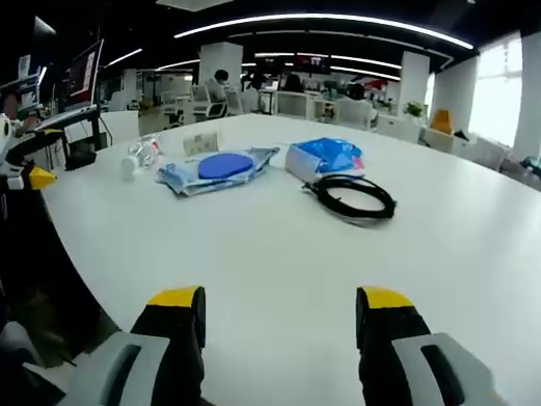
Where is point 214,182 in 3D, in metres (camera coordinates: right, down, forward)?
(-0.090, -0.033, 0.344)

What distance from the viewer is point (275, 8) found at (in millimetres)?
3140

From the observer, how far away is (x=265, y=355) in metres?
0.126

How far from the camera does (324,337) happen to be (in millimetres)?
140

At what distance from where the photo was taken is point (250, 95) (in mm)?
2980

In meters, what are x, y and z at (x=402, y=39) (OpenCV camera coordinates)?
(3.300, -4.045, 3.604)

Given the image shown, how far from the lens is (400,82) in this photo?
4.659 meters

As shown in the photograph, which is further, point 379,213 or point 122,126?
point 122,126

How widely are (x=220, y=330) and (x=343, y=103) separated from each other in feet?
9.718

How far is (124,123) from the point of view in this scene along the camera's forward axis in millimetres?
1800

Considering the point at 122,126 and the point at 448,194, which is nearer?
the point at 448,194

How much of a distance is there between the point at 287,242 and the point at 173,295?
164mm

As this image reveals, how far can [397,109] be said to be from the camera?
495.3cm

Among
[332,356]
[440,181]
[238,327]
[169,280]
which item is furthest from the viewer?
[440,181]

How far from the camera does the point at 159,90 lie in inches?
202.06

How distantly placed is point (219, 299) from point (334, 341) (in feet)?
0.321

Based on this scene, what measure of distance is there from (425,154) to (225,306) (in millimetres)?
940

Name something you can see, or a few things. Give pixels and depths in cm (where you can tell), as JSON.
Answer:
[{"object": "desk", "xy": [267, 271], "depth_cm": 20.1}, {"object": "cable", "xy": [352, 197]}]
